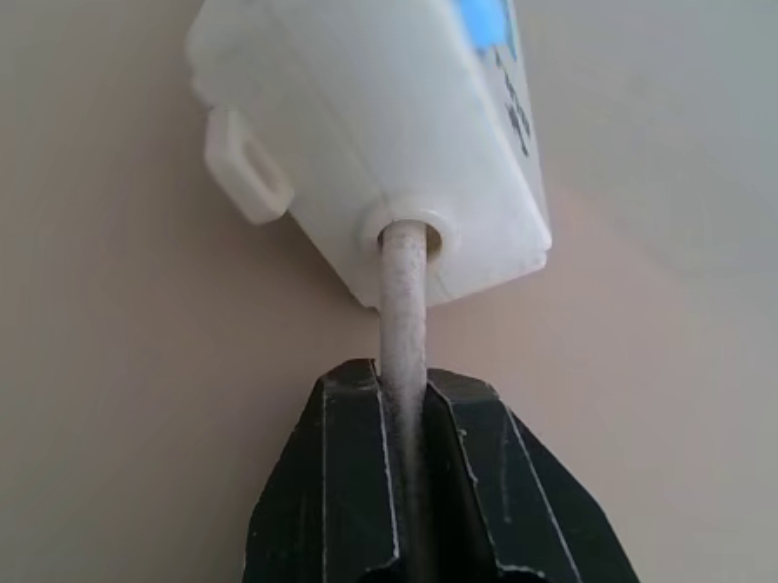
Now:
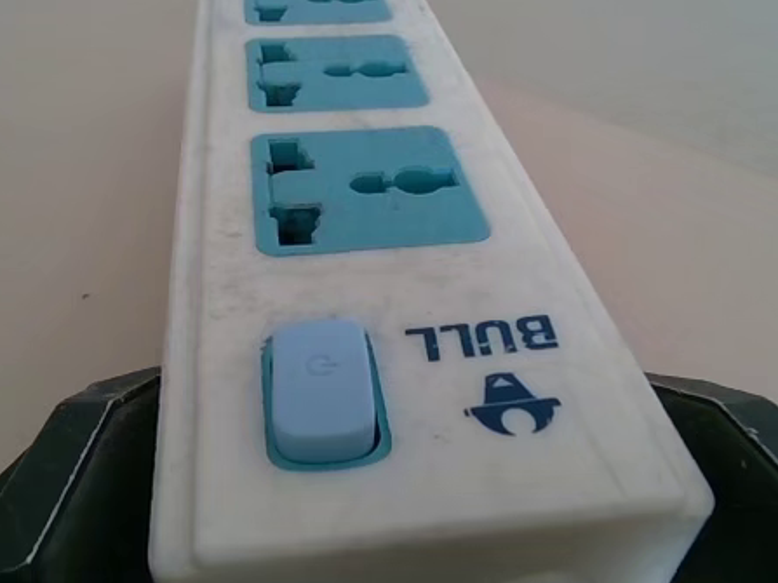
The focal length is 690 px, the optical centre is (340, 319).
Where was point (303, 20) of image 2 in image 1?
out of view
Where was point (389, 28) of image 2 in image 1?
out of view
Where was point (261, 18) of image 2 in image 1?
out of view
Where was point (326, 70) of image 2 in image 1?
out of view
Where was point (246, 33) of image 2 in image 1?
out of view
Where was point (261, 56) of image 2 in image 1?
out of view
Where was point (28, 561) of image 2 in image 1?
on the gripper
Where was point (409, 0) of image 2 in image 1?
out of view
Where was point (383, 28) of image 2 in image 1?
out of view
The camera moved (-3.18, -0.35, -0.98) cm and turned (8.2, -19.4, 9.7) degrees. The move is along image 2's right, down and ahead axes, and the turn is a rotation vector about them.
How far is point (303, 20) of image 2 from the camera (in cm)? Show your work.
Match in image 1: out of view, so can't triangulate
Depth by eye ≈ 14.0 cm
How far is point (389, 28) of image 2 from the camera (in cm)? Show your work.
Match in image 1: out of view, so can't triangulate
Depth by eye ≈ 13.7 cm
